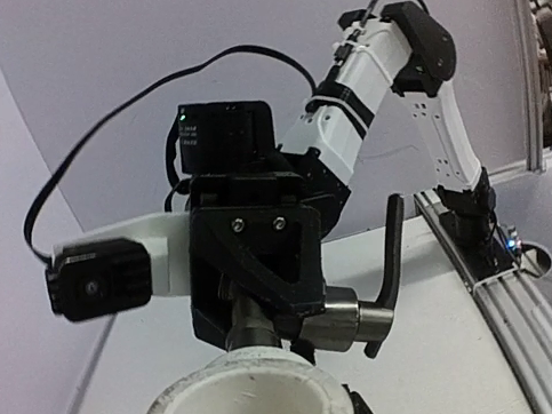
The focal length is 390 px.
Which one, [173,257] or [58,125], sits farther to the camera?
[58,125]

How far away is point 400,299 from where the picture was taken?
24.07 inches

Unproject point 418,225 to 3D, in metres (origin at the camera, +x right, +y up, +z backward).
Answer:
(0.292, -0.038, -0.761)

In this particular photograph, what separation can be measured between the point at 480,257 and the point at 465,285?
0.057 metres

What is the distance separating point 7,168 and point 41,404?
0.453 metres

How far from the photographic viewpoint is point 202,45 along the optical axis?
0.662 meters

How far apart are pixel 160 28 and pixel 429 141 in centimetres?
50.4

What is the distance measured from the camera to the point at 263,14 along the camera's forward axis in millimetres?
637

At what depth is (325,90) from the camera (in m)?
0.350

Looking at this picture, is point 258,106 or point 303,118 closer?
point 258,106

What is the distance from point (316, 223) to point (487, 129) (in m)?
0.716

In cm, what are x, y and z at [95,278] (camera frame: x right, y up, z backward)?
(-9.0, -3.6, -17.8)

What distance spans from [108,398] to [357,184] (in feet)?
2.100

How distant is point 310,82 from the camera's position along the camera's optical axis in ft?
2.285

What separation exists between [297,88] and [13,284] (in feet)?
2.104

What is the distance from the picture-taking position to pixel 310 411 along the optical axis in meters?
0.064

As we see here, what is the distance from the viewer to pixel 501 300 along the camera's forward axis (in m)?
0.514

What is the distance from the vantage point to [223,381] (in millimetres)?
67

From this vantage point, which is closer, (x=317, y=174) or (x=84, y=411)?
(x=317, y=174)

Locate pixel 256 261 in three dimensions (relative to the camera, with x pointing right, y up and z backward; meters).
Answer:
(-0.008, -0.023, -0.163)

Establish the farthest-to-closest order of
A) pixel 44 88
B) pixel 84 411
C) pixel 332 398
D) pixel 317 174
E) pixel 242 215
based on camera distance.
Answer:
pixel 44 88, pixel 84 411, pixel 317 174, pixel 242 215, pixel 332 398

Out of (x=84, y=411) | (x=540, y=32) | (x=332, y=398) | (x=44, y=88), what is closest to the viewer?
(x=332, y=398)

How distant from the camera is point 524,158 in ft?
2.527
